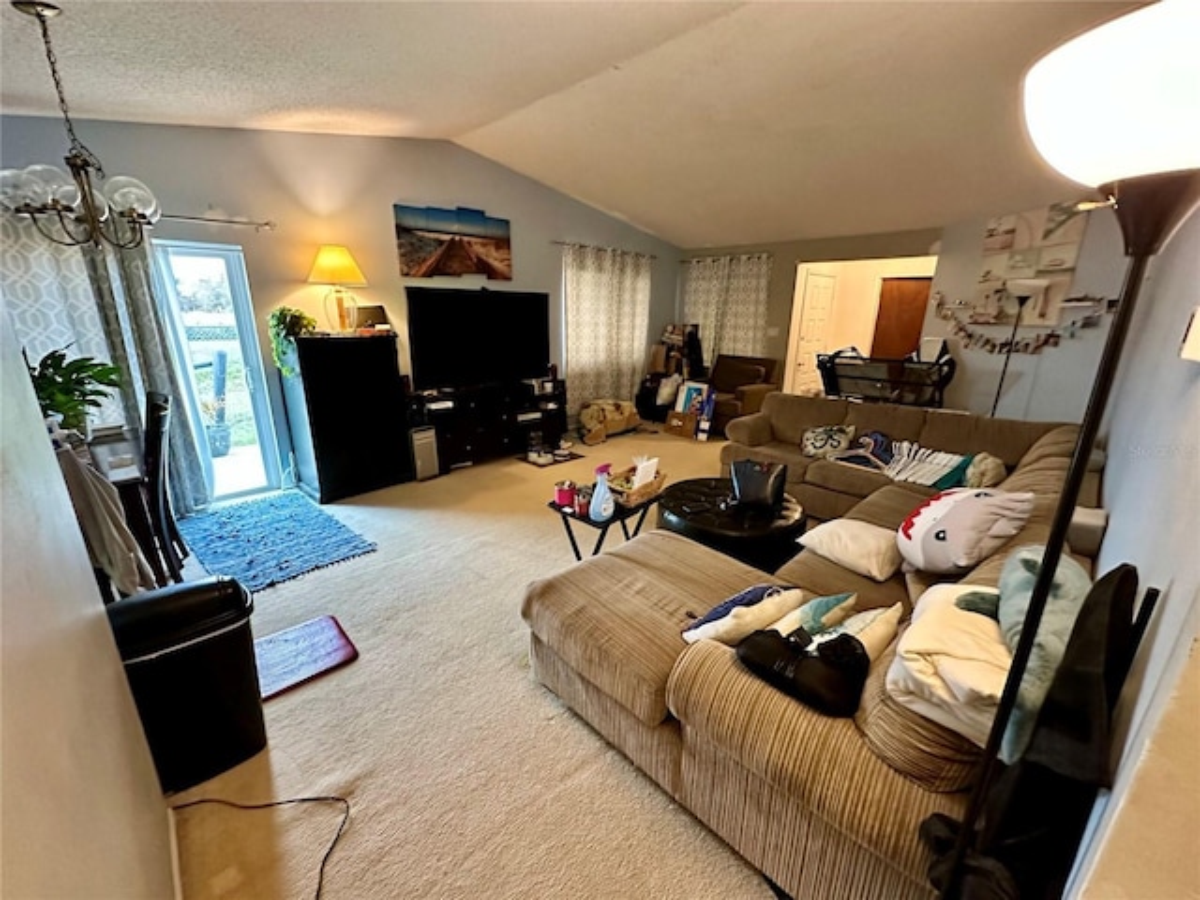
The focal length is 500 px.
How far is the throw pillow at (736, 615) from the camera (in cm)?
144.1
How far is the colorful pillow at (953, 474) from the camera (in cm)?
292.6
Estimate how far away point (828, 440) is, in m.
3.49
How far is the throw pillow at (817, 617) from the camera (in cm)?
140.5
